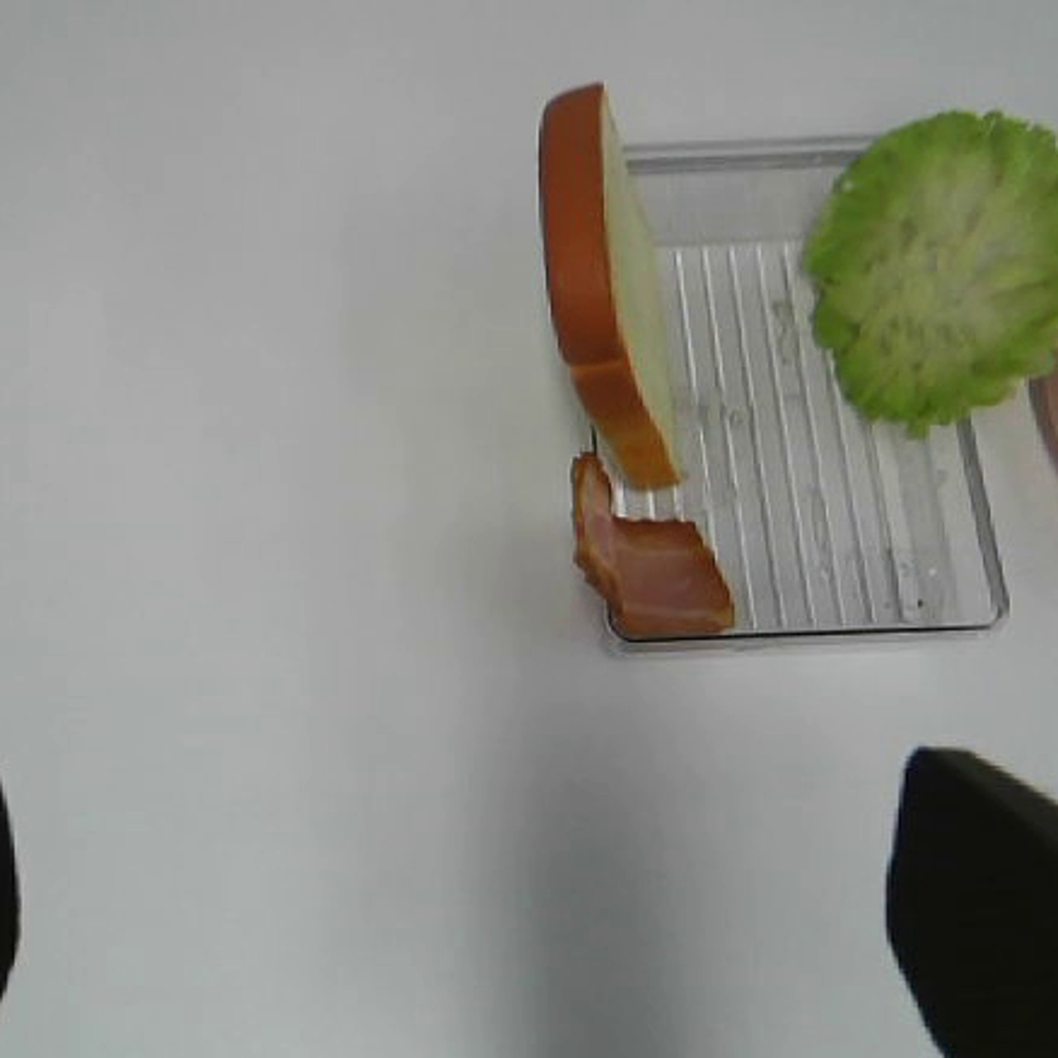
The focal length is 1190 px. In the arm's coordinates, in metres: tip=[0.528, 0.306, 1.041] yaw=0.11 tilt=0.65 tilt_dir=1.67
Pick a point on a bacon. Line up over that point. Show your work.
Bacon: at (655, 573)
Spot straight below the gripper: (421, 870)
Gap right in the picture ≈ 0.085 m
Gap up in the picture ≈ 0.107 m
Picture right, in the arm's axes = (cos(yaw), sin(yaw)) = (cos(0.11), sin(0.11)) = (0.994, 0.110)
Picture up, in the arm's axes = (-sin(yaw), cos(yaw)) = (-0.110, 0.994)
Move = gap right × picture right + gap up × picture up = 0.085 × (0.994, 0.110) + 0.107 × (-0.110, 0.994) = (0.073, 0.116) m
Target = tip + move = (0.528, 0.306) + (0.073, 0.116) = (0.601, 0.422) m
Length of the move = √(0.073² + 0.116²) = 0.137 m
Lined up before moving (within 0.02 m)? 0.137 ≥ 0.02, so no
